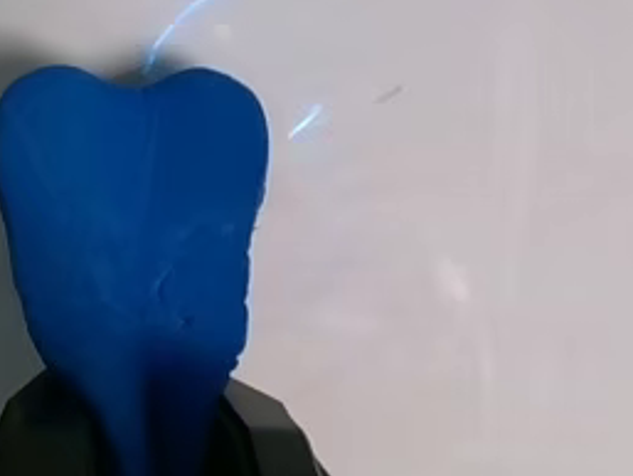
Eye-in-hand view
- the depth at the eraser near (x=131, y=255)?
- 4.7in
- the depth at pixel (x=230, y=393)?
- 4.8in
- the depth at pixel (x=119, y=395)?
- 4.5in
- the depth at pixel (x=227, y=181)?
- 4.9in
